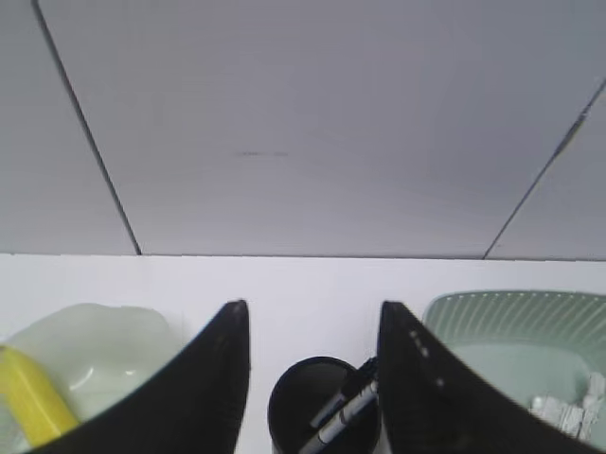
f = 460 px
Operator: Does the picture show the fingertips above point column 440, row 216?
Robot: no
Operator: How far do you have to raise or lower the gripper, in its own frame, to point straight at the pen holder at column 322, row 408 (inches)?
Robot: down: 8.0
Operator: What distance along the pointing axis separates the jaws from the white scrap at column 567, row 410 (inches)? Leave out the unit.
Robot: 9.0
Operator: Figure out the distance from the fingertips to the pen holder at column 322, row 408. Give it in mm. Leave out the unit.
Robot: 276
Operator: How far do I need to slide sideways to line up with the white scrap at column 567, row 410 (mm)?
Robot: right: 231
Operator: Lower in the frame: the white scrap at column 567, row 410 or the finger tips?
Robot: the white scrap at column 567, row 410
